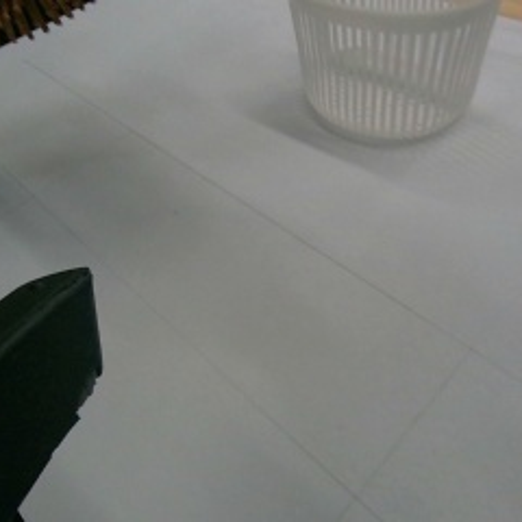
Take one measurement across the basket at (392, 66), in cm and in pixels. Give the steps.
Physical size ≈ 11.9 cm
Edges: (301, 70), (479, 70)
Size in pixels = 479 - 301 = 178 px
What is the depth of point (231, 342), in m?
0.26
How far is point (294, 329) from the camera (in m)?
0.26
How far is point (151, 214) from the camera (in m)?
0.32
